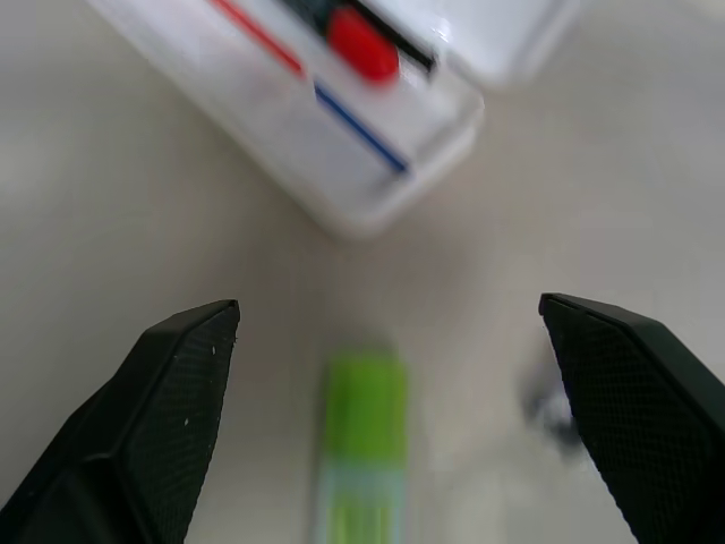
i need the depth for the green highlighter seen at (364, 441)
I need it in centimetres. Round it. 14 centimetres.
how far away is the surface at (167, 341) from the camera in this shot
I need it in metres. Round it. 0.07 metres.
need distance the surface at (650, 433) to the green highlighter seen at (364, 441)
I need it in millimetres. 95 millimetres.
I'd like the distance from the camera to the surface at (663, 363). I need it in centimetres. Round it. 6 centimetres.
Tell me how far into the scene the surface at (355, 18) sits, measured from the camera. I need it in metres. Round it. 0.20 metres.
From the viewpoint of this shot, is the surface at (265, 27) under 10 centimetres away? No.
